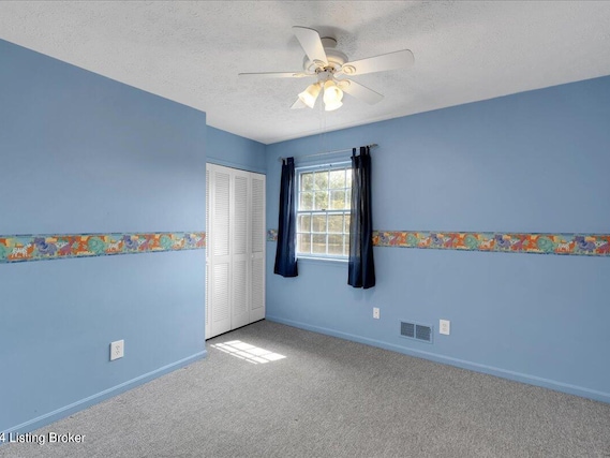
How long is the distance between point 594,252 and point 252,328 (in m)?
3.43

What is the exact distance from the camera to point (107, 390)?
2.39 metres

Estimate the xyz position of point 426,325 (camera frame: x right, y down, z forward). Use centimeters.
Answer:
(118, 94, 309)

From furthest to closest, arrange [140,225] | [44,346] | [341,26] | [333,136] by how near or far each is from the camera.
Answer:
[333,136] > [140,225] > [44,346] > [341,26]

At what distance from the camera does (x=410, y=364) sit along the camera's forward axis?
9.80 ft

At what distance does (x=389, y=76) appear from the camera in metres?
2.36

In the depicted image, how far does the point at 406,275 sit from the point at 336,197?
1.23 m

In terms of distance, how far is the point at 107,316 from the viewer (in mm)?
2417

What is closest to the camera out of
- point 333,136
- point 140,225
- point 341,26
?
point 341,26

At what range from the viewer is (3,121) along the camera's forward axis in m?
1.94

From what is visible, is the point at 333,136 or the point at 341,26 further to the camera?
the point at 333,136

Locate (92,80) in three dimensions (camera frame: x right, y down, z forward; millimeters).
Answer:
(-1540, -1074, 2335)

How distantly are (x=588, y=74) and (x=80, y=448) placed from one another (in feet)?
13.6

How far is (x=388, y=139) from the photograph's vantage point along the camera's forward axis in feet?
10.9

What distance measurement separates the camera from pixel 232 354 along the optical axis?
3.21 m

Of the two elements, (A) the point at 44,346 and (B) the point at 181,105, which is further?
(B) the point at 181,105

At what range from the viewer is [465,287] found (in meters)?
2.89

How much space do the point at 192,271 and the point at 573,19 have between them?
326cm

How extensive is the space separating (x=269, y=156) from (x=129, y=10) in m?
2.66

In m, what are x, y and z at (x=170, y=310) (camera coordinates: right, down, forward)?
(-1.20, 0.73, 2.87)

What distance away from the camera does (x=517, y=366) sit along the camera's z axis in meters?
2.65

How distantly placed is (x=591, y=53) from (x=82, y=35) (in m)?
3.15

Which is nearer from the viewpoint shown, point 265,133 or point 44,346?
point 44,346
